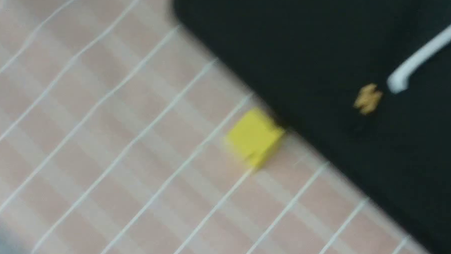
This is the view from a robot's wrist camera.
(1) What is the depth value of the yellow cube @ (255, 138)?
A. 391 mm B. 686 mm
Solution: A. 391 mm
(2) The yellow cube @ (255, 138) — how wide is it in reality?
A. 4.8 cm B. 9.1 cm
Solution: A. 4.8 cm
